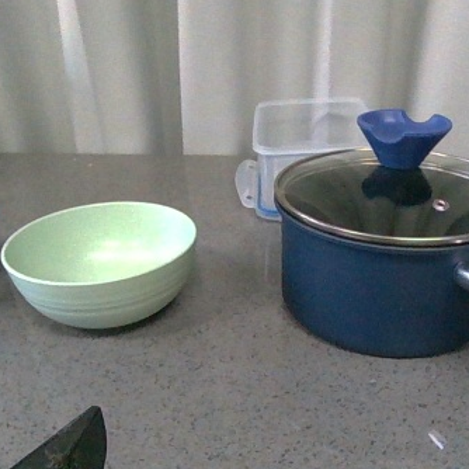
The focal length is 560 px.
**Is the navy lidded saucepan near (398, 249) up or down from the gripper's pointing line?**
Down.

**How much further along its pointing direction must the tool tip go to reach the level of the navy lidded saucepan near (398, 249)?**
21.5 cm.

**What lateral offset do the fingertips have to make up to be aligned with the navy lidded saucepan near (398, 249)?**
Right: 6.0 cm.

